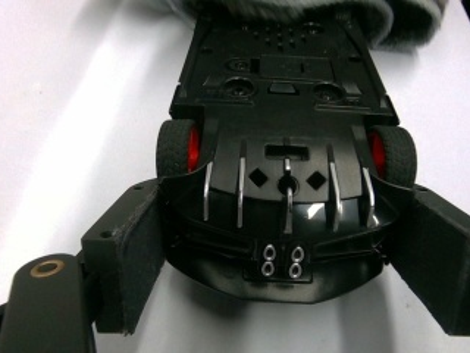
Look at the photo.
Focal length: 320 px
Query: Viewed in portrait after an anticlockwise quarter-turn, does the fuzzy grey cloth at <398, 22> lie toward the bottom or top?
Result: top
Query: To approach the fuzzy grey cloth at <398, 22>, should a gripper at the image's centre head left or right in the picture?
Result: right
